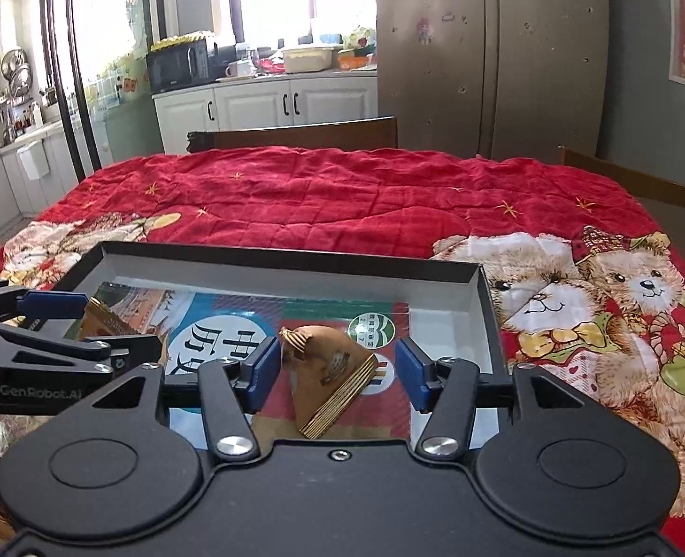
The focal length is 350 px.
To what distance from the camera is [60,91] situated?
1114 mm

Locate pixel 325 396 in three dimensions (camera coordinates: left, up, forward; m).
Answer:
(0.008, -0.059, 0.169)

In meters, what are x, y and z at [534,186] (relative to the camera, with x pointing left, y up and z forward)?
(-0.254, 0.118, 0.400)

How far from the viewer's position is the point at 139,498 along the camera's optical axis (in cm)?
3.9

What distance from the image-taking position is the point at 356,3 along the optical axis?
1.56 meters

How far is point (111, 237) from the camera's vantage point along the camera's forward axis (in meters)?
0.34

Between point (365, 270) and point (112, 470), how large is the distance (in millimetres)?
202

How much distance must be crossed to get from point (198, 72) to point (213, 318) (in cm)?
189.3

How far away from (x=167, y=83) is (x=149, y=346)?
6.979ft

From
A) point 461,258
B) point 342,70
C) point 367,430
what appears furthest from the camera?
point 342,70

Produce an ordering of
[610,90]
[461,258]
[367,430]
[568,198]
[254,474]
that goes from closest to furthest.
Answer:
1. [254,474]
2. [367,430]
3. [461,258]
4. [568,198]
5. [610,90]

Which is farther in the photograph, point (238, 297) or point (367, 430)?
point (238, 297)

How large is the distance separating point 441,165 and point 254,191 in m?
0.25

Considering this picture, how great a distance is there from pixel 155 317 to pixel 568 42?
4.765 ft

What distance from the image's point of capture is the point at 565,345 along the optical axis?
0.649ft

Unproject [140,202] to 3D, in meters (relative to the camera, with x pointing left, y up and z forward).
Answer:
(0.276, 0.100, 0.413)

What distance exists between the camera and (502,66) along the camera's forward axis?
994mm

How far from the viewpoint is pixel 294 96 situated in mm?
1563

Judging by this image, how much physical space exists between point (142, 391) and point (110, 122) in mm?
2186

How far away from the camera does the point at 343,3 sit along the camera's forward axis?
1.57m

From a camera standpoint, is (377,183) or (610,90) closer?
(377,183)

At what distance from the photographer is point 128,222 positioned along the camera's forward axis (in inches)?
14.69

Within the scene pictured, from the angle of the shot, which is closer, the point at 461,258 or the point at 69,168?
the point at 461,258
